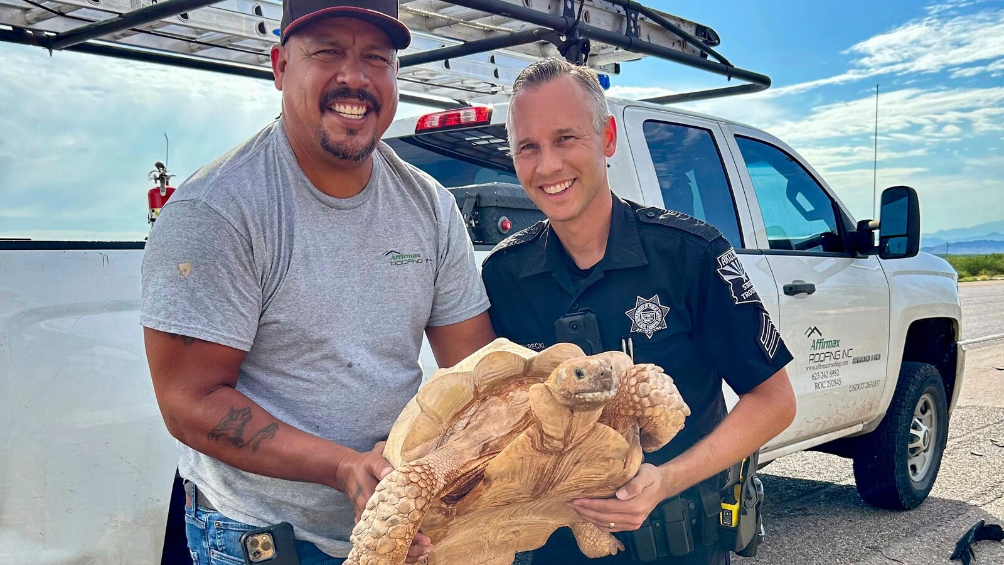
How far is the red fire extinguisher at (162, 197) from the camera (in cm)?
351.2
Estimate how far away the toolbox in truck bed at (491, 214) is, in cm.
336.9
